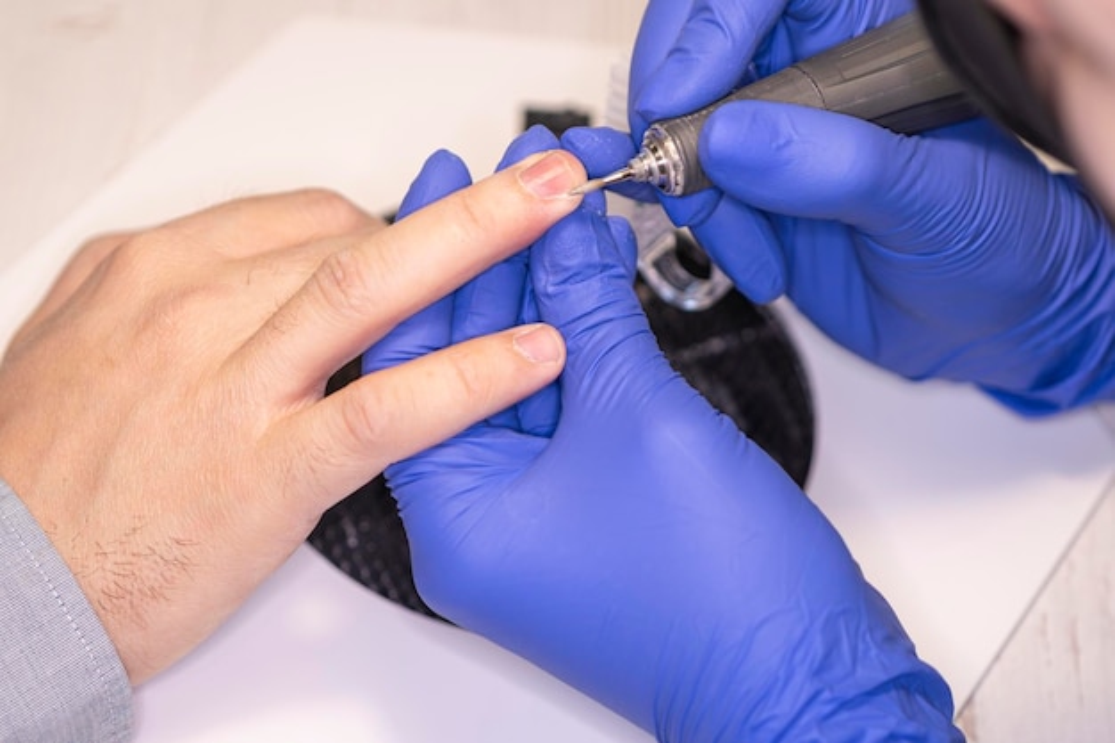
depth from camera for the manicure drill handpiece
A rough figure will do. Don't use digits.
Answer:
Forty-two centimetres
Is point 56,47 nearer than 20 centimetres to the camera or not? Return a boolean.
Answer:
False
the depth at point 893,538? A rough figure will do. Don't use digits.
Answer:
Forty-seven centimetres
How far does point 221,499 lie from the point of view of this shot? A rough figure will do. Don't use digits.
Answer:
Forty-two centimetres
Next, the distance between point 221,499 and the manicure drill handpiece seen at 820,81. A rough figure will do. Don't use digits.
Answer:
Nineteen centimetres
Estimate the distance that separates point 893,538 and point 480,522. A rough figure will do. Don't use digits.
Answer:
Thirteen centimetres
